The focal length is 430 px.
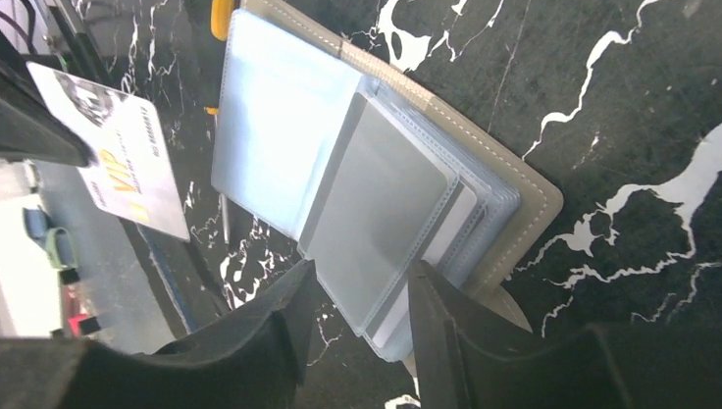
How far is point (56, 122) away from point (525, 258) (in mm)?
193

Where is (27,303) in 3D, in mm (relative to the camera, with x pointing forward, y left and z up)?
(2029, 1596, -476)

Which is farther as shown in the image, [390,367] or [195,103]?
[195,103]

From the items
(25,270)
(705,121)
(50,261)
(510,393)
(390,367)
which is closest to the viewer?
(510,393)

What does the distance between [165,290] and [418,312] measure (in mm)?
378

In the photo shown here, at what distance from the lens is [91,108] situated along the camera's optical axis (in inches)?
6.47

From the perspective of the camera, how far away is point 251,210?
221 millimetres

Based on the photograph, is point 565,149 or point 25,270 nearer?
point 565,149

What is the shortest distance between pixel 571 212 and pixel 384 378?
12.7 centimetres

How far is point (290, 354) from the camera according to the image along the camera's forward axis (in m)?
0.096

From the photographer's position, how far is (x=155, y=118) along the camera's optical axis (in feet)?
0.517

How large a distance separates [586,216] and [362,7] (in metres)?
0.113

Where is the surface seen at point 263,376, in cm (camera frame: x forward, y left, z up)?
(7.1, 1.7, -2.9)

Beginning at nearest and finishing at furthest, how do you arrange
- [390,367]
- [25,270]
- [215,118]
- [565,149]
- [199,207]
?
1. [565,149]
2. [390,367]
3. [215,118]
4. [199,207]
5. [25,270]

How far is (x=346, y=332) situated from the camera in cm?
22.1

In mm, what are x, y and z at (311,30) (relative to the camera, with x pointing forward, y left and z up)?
(168, 19, 68)

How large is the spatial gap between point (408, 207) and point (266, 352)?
0.275ft

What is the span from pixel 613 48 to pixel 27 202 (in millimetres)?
1054

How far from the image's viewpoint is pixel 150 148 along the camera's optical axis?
0.171 meters

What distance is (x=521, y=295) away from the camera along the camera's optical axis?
144mm

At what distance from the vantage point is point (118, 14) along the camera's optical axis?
361 mm

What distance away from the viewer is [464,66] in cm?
14.2

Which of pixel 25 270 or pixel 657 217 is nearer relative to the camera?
pixel 657 217
